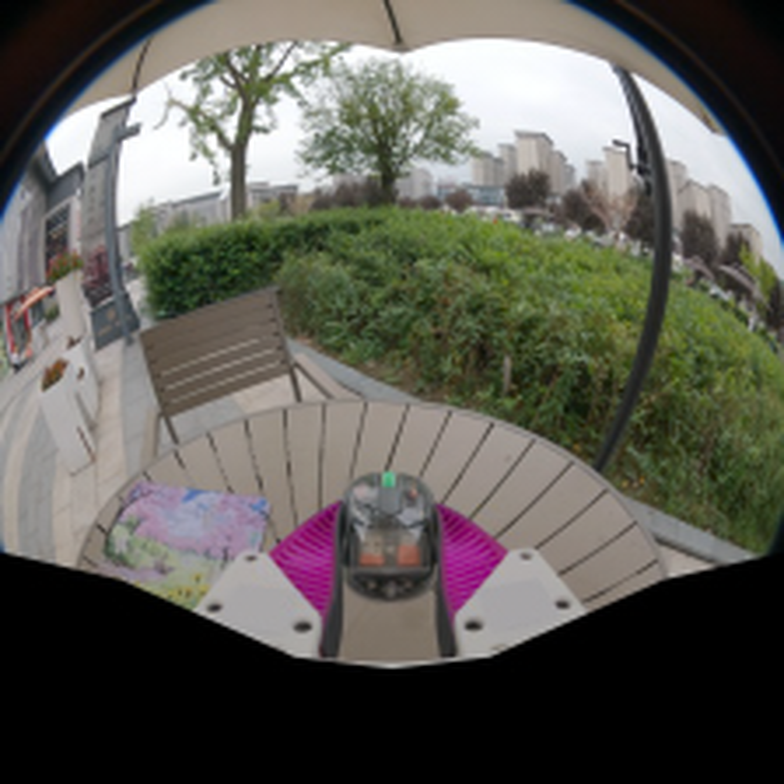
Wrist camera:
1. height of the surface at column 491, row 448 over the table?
It's 0 cm up.
